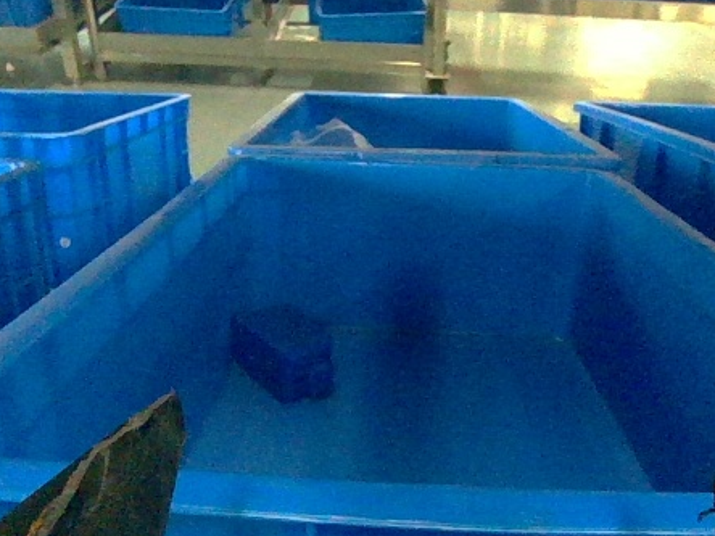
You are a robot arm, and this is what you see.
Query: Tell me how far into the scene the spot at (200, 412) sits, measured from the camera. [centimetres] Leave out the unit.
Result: 45.4
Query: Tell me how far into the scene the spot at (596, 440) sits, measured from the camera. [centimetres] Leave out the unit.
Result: 44.0
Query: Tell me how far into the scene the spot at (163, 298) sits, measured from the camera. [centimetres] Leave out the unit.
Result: 36.6
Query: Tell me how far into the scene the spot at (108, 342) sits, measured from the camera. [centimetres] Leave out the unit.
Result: 29.8
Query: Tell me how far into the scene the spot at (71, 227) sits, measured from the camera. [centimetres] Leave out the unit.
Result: 66.3
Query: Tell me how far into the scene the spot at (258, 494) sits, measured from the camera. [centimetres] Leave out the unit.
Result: 15.7
